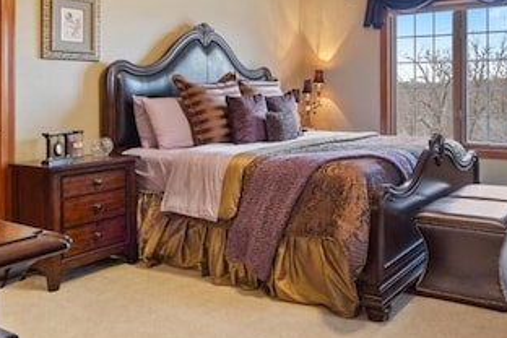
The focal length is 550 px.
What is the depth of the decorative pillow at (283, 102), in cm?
451.0
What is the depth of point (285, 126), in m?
4.250
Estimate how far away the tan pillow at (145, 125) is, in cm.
408.6
